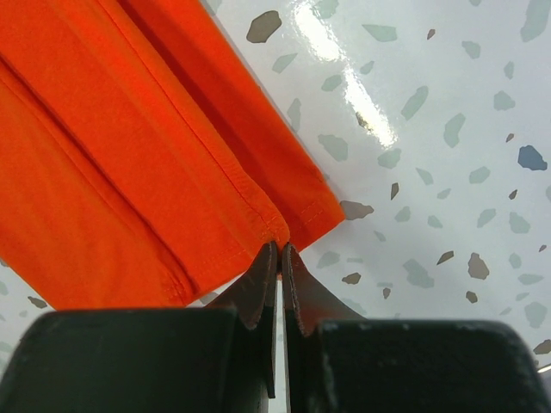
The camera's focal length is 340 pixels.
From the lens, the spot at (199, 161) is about 20.4 cm away.
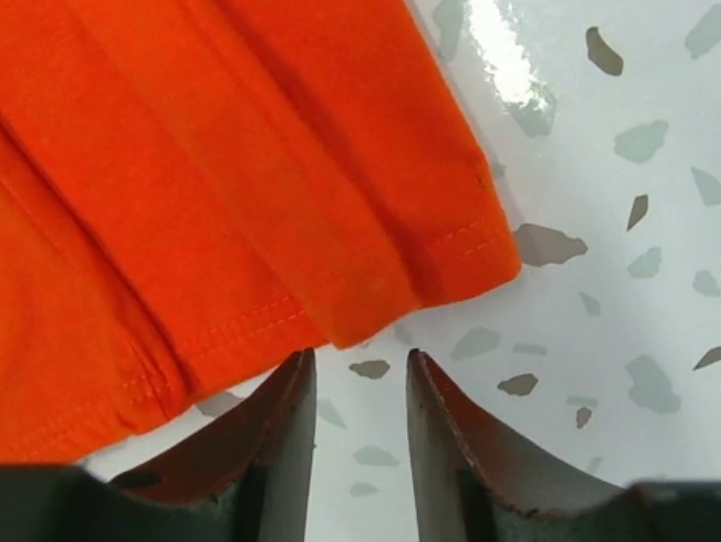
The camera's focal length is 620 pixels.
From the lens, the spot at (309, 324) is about 19.3 cm away.
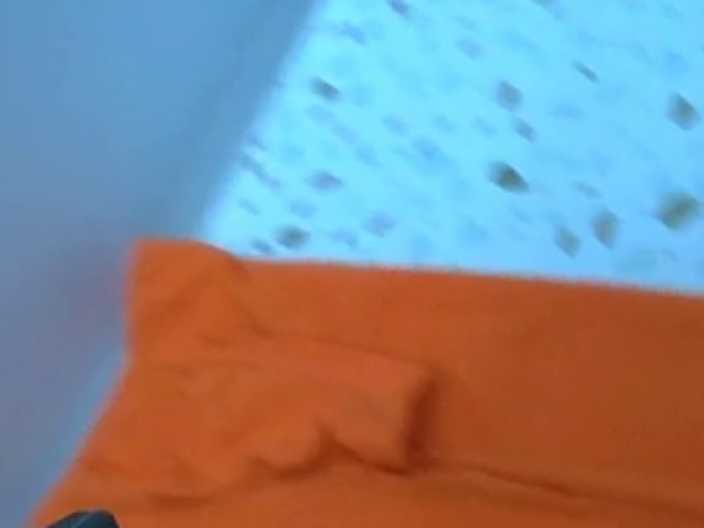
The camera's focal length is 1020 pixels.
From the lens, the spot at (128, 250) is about 65.5 cm away.
